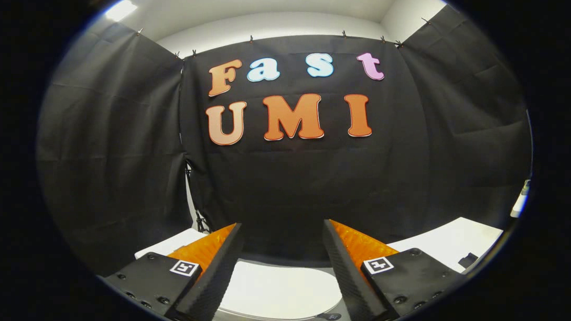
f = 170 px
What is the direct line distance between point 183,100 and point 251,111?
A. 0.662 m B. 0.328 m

A

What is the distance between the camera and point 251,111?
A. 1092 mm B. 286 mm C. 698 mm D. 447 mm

A

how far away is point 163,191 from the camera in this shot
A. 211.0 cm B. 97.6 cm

B

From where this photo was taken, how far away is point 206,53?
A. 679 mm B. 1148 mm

B

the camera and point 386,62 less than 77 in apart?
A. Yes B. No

A

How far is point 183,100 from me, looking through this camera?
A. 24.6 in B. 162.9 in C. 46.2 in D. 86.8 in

C

